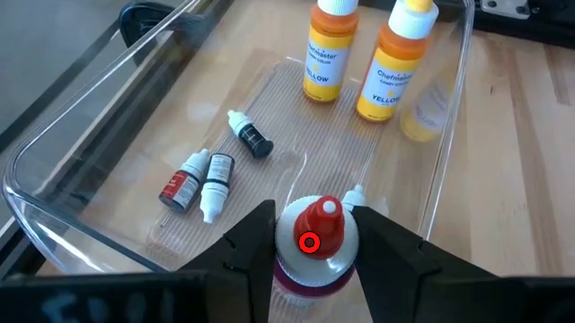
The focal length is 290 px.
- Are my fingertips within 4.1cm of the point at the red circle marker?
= yes
